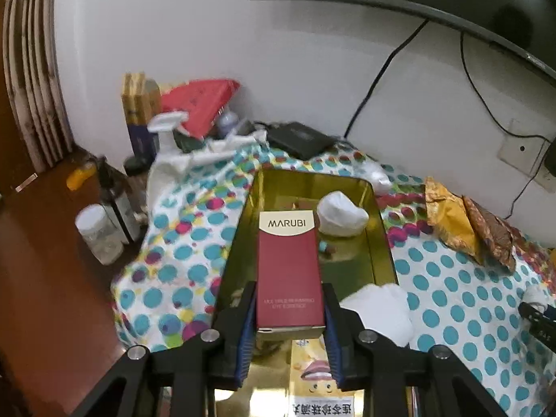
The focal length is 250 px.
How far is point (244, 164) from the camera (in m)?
0.419
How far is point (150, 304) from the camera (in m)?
0.226
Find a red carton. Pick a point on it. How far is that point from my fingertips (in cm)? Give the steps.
Where the fingertips would meet: at (288, 286), depth: about 13.1 cm
Red carton: at (288, 279), depth: about 10.5 cm
Ahead = object depth - fingertip depth = 10.5 - 13.1 = -2.6 cm
Right of the fingertips: about 0.0 cm
Down from the fingertips: about -1.0 cm
Total distance = sqrt(ahead^2 + right^2 + down^2) = sqrt((-2.6)^2 + 0.0^2 + (-1.0)^2) = 2.8 cm
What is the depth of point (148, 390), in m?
0.053
